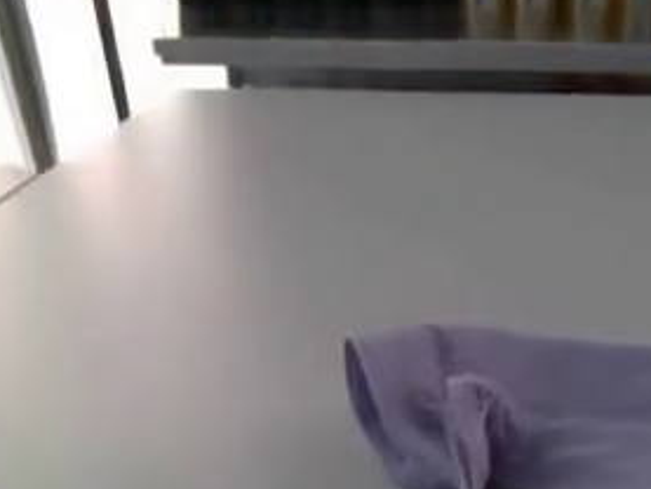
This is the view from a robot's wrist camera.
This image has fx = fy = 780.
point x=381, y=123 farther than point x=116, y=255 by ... 157 mm
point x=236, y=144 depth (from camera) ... 546 mm
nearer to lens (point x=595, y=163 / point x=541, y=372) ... point x=541, y=372
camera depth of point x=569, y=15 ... 1076 mm
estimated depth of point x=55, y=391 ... 304 mm
